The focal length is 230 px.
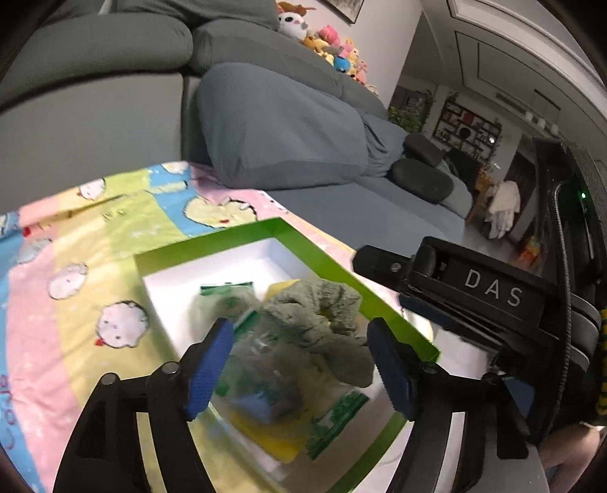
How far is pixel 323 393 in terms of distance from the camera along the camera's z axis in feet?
0.470

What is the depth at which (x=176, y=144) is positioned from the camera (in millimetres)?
496

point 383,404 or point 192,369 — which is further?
point 383,404

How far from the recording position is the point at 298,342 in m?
0.156

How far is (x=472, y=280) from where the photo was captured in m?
0.061

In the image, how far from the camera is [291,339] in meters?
0.157

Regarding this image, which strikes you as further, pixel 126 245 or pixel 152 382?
pixel 126 245

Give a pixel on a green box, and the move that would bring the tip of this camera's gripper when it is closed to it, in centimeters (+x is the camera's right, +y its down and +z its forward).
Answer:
(311, 250), offset (1.4, -4.7, 15.7)

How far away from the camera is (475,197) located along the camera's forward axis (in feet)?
8.208

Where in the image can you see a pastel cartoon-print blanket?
(76,265)

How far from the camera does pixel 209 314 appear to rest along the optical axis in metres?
0.202

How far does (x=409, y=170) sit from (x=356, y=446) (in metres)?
1.367

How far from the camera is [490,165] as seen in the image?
9.733ft

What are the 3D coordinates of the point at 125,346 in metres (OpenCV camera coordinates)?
(-0.182, 0.090, 0.182)

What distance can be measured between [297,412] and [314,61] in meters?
1.013

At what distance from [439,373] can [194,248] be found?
0.249 metres

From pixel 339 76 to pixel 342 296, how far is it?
1.069m

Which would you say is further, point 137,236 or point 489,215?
point 489,215

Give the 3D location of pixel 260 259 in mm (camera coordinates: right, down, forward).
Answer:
(-58, 0, 338)
